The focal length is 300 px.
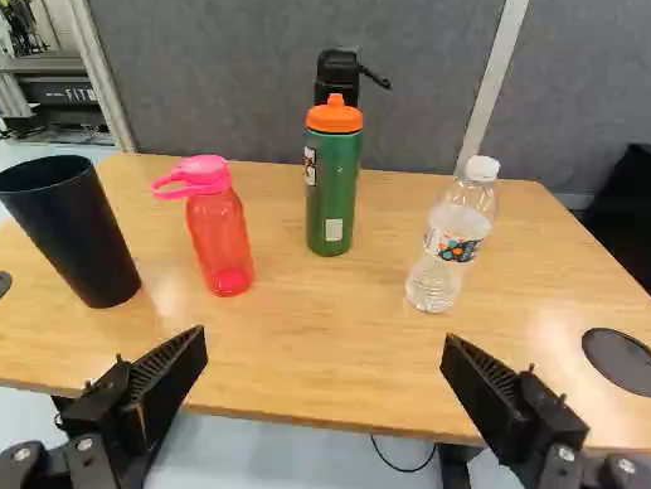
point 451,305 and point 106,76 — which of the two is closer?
point 451,305

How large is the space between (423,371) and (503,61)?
24.97 inches

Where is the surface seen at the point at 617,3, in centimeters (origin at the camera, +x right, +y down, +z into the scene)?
(52.5, -43.4, 55.4)

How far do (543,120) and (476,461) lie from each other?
89.3 cm

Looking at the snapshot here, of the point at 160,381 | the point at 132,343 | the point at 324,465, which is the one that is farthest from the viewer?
the point at 324,465

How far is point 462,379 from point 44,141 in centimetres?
378.2

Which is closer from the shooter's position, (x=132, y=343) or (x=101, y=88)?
(x=132, y=343)

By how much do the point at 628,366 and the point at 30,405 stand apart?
4.839ft

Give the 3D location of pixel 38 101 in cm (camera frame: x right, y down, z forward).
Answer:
(-237.4, -117.8, 250.3)

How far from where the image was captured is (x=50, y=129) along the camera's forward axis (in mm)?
2866

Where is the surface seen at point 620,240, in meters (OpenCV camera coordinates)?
(0.642, -0.009, 0.653)

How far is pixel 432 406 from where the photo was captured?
0.939ft

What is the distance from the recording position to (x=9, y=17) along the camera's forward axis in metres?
4.51

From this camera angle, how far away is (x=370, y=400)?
28.9cm

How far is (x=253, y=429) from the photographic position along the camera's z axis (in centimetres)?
87.8

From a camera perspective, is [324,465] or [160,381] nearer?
[160,381]

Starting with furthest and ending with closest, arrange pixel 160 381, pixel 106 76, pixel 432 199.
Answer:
pixel 106 76
pixel 432 199
pixel 160 381

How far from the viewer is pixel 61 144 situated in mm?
2659

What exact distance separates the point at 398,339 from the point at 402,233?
0.23 meters

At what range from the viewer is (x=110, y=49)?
684 millimetres

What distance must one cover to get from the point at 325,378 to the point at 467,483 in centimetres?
74.9

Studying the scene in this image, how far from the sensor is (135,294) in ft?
1.29

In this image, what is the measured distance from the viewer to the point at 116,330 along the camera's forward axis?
347 mm
